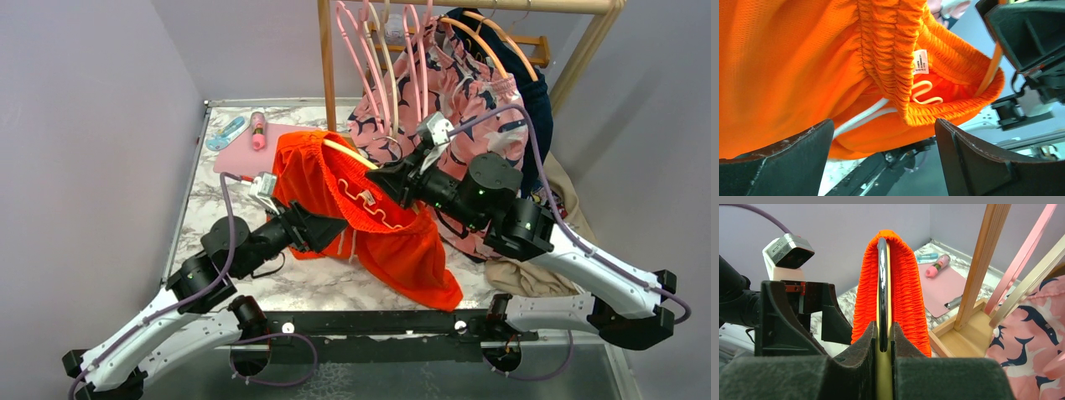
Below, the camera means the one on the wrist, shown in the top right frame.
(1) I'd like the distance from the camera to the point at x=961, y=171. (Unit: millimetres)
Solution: ~96 mm
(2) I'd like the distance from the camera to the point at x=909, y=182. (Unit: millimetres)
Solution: ~601 mm
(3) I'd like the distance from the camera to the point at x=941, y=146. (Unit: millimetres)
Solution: ~130 mm
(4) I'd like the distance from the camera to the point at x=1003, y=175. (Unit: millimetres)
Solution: ~60 mm
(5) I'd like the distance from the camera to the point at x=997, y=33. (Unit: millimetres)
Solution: ~153 mm
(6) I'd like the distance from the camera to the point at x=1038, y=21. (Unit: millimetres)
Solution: ~151 mm
